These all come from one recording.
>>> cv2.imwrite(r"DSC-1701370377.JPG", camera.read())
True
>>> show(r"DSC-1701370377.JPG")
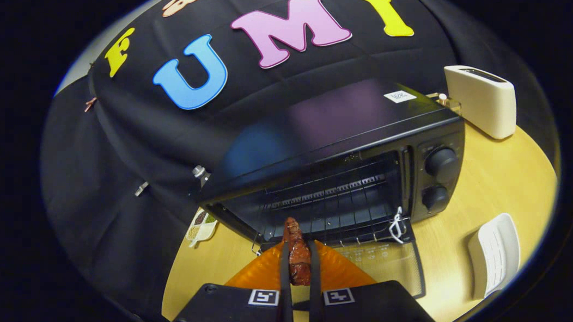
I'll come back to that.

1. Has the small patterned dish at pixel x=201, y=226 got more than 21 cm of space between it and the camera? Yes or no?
yes
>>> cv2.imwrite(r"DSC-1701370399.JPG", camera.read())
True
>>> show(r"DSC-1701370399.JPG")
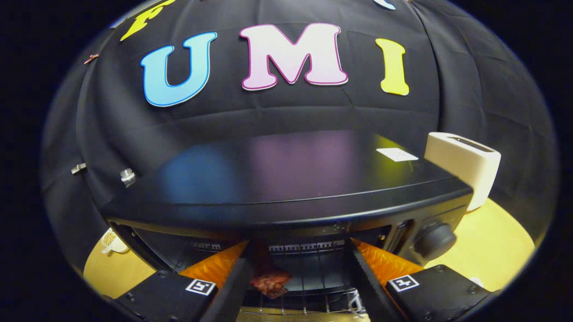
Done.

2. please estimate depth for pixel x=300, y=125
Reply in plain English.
The camera sees pixel x=300, y=125 at a depth of 59.1 cm.
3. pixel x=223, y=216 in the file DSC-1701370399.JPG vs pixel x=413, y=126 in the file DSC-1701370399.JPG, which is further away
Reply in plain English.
In terms of distance to the camera, between pixel x=223, y=216 in the file DSC-1701370399.JPG and pixel x=413, y=126 in the file DSC-1701370399.JPG the larger belongs to pixel x=413, y=126 in the file DSC-1701370399.JPG.
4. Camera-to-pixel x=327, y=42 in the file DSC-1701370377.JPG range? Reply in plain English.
The camera depth at pixel x=327, y=42 in the file DSC-1701370377.JPG is 47.0 cm.
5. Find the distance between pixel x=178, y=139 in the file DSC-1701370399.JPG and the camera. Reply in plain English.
Pixel x=178, y=139 in the file DSC-1701370399.JPG lies at roughly 58.4 cm from the camera.
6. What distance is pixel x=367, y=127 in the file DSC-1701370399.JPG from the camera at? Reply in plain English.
The depth of pixel x=367, y=127 in the file DSC-1701370399.JPG is 60.2 cm.
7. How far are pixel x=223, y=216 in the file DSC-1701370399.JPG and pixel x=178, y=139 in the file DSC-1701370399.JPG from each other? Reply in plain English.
The direct distance between pixel x=223, y=216 in the file DSC-1701370399.JPG and pixel x=178, y=139 in the file DSC-1701370399.JPG works out to 63.0 cm.
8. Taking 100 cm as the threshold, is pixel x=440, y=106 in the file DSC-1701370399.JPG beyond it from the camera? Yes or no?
no
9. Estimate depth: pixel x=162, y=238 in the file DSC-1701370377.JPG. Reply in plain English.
Seen from the camera, pixel x=162, y=238 in the file DSC-1701370377.JPG lies at a depth of 66.9 cm.
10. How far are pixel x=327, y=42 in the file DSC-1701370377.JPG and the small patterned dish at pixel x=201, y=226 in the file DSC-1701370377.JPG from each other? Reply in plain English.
The direct distance between pixel x=327, y=42 in the file DSC-1701370377.JPG and the small patterned dish at pixel x=201, y=226 in the file DSC-1701370377.JPG works out to 79.5 cm.
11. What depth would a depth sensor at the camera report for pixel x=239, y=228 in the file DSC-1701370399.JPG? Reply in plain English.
The distance from the camera to pixel x=239, y=228 in the file DSC-1701370399.JPG is 8.4 cm.
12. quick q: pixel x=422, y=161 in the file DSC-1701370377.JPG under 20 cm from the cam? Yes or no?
yes
